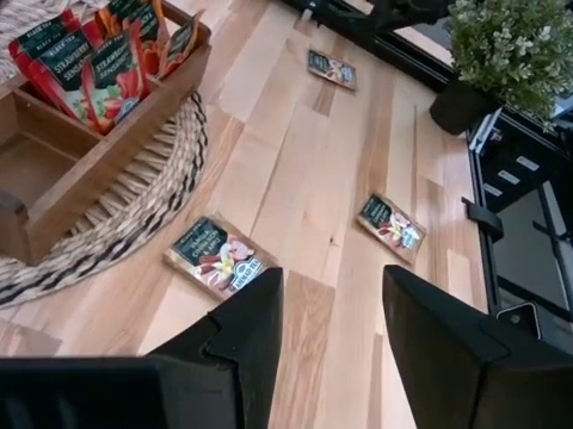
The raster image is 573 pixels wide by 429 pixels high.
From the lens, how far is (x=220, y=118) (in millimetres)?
402

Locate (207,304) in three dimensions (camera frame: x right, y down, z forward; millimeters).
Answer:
(-59, 67, 291)

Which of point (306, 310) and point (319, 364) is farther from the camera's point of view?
point (306, 310)

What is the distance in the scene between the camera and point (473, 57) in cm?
48.2

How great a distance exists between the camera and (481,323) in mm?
69

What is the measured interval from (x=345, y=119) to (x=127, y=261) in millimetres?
324

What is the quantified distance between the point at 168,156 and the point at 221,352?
30.6cm

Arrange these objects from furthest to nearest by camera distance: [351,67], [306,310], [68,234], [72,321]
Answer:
[351,67] > [306,310] > [68,234] > [72,321]

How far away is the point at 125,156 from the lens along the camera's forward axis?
0.31m

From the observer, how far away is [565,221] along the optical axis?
2.42 m

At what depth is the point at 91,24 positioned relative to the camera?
11.37 inches

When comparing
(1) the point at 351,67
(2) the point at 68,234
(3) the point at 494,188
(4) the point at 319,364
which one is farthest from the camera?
(3) the point at 494,188

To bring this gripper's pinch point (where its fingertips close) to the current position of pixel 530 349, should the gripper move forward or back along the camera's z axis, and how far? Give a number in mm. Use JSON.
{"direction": "back", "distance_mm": 50}

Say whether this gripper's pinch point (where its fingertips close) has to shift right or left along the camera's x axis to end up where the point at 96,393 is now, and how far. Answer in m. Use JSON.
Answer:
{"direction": "left", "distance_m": 0.032}

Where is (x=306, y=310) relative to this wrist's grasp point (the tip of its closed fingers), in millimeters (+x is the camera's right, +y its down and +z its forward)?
(3, 60, 214)

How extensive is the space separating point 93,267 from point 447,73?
0.64 metres

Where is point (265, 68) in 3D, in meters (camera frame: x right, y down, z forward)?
(-0.026, -0.181, 0.482)

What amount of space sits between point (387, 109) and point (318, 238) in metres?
0.28

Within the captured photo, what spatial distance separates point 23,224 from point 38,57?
115 mm

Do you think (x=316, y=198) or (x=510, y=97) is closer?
(x=316, y=198)

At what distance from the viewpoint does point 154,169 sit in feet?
1.08

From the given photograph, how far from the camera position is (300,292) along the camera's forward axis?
330mm

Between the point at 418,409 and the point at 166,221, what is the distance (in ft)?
0.86

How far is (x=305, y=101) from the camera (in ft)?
1.57

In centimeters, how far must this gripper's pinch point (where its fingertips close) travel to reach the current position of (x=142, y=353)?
19.6

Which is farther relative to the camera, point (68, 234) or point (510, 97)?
point (510, 97)

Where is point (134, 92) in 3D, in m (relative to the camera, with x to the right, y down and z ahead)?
(-0.115, -0.092, 0.296)
